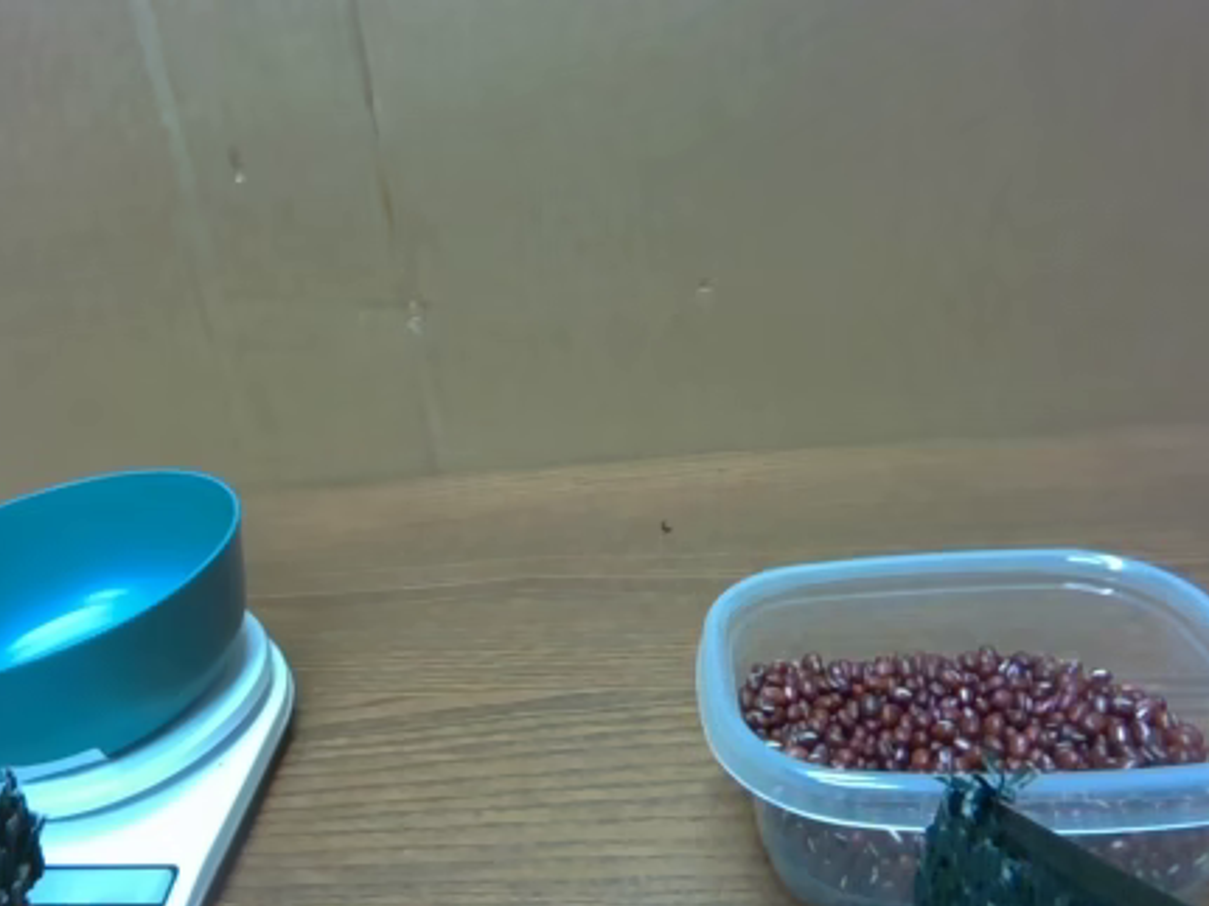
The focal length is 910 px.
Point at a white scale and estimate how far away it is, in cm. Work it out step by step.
Location: (147, 812)
Edge pixels: (38, 769), (226, 857)
Size in the image = sqrt((226 - 38)^2 + (857 - 769)^2) = 208 px
True size: about 7.8 cm
Depth = focal length * true size / size in the image = 910 * 7.8 / 208 = 34.1 cm
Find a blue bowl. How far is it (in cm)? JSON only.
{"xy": [79, 587], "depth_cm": 44.6}
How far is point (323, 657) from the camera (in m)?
0.464
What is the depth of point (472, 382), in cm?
62.2
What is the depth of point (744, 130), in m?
0.529
